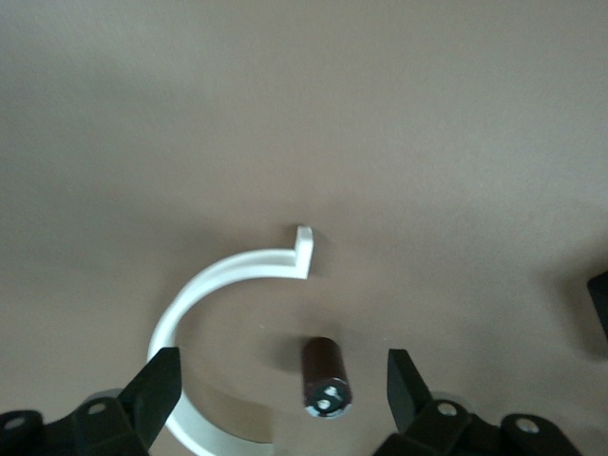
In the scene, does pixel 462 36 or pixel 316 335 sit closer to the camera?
pixel 462 36

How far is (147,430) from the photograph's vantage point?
0.12 metres

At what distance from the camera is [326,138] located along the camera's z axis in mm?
223

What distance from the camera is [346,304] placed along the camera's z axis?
0.824ft

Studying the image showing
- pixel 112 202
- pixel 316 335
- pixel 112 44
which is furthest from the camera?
pixel 316 335

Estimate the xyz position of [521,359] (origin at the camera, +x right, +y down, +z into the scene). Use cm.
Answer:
(15.7, 9.3, 26.7)

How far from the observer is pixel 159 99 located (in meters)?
0.21

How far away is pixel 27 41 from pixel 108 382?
22.1 centimetres

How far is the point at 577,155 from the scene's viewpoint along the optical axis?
231mm

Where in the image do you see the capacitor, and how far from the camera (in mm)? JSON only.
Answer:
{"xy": [325, 378], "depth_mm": 217}

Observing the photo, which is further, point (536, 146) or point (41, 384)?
point (41, 384)

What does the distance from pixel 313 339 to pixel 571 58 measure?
0.779 ft

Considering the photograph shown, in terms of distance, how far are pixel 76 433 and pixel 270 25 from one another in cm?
20.6

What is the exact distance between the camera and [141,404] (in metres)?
0.12

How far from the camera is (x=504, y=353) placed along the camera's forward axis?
0.27 metres

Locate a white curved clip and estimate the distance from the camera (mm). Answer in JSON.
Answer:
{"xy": [222, 272], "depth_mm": 219}

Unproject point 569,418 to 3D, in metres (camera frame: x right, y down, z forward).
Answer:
(0.203, 0.144, 0.282)

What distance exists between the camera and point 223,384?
0.865 ft

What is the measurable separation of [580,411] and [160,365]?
0.32 metres
